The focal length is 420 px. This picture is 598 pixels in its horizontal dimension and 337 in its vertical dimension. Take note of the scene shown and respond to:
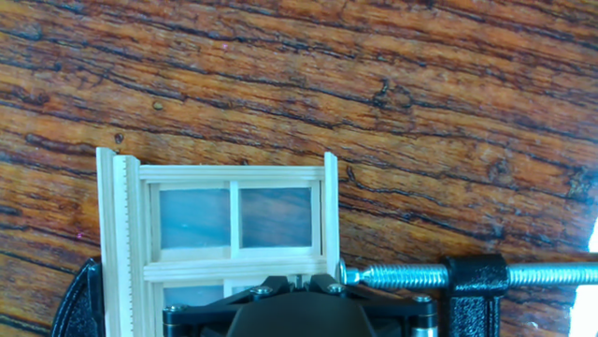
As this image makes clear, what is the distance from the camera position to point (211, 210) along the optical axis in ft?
0.919

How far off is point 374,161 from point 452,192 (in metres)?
0.058

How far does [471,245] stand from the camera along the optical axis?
294 mm

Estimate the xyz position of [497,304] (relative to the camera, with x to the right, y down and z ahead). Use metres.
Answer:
(0.127, 0.085, 0.277)

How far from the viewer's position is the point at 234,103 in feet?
0.928

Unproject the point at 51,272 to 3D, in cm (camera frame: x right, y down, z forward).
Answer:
(-16.7, 6.5, 28.3)

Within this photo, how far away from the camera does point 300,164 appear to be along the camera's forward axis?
287 mm

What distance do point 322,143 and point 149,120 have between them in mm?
116

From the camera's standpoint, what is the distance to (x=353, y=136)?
0.287 meters

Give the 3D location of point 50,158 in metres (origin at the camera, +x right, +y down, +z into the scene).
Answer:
(-0.166, -0.010, 0.279)

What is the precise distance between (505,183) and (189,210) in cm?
21.6

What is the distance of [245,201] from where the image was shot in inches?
11.01

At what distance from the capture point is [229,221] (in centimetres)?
28.1

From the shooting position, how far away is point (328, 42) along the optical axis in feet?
0.929

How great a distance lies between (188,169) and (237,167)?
0.031 m

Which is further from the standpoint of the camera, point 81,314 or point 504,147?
point 504,147

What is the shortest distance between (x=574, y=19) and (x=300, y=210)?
0.229m

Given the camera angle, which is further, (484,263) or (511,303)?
(511,303)

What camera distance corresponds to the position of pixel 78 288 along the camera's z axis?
0.874 feet

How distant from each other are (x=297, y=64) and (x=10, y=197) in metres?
0.209
